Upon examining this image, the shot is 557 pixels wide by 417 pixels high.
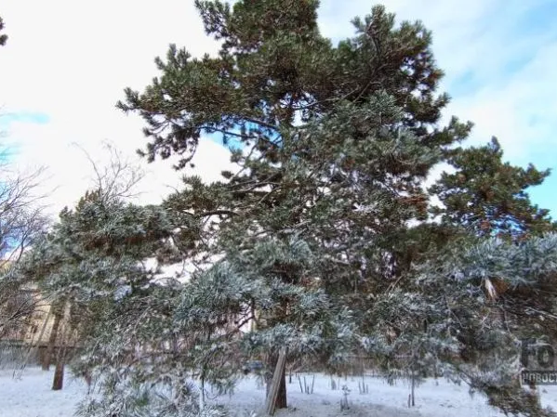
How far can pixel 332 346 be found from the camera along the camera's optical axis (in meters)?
2.65

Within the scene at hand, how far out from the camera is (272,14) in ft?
18.3

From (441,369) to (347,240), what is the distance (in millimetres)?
1702

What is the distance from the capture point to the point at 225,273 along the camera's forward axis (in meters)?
2.84

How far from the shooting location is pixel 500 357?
3.09 meters

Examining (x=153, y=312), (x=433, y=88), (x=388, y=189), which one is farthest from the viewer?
(x=433, y=88)

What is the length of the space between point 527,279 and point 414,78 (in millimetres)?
3780

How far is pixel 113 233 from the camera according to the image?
3.58 meters

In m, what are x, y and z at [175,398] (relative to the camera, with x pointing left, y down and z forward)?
(0.77, 1.43, 2.69)

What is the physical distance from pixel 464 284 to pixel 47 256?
154 inches

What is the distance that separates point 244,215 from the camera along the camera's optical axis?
4610 mm

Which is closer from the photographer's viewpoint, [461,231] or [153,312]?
[153,312]

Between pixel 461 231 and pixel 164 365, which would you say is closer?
pixel 164 365

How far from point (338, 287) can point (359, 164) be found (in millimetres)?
1517

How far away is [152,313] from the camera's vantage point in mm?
3358

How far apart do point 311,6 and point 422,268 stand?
15.4ft

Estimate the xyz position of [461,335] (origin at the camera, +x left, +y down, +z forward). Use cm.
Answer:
(-174, 121, 327)

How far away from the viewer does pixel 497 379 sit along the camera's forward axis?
313 centimetres

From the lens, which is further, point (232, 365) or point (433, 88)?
point (433, 88)

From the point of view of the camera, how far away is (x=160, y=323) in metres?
3.19

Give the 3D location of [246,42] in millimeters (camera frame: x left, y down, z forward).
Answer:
(522, -2791, 5939)

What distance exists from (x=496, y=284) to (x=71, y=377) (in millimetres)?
4261

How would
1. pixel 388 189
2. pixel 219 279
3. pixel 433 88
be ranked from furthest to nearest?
pixel 433 88 > pixel 388 189 > pixel 219 279
